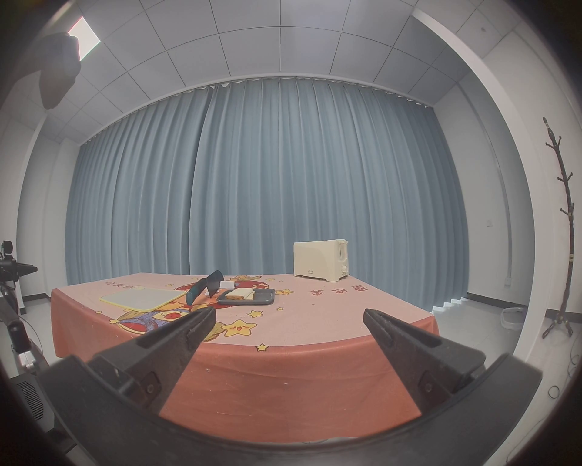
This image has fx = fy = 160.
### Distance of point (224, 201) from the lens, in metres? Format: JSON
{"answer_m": 1.309}

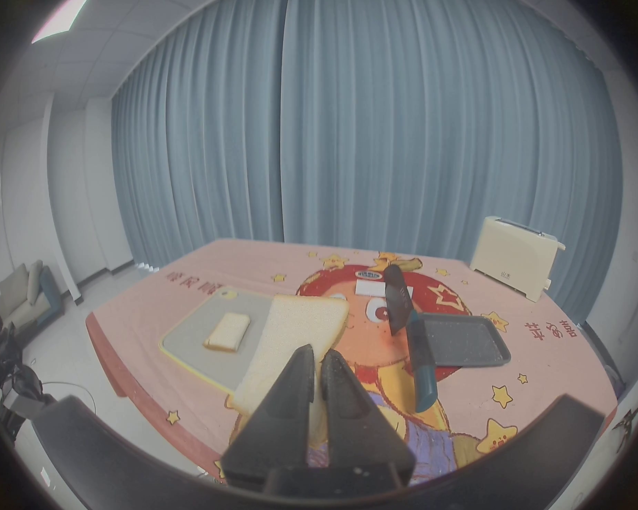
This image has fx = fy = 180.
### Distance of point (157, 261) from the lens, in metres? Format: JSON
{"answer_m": 1.877}

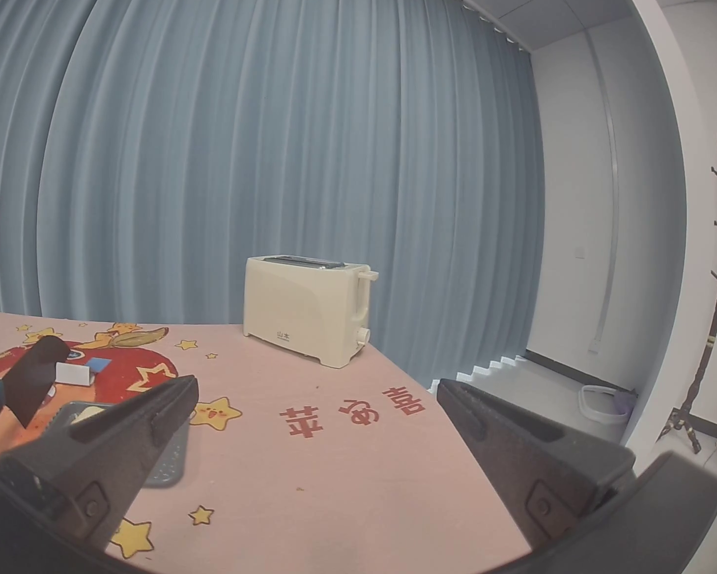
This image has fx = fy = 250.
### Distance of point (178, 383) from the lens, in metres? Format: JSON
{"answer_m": 0.077}

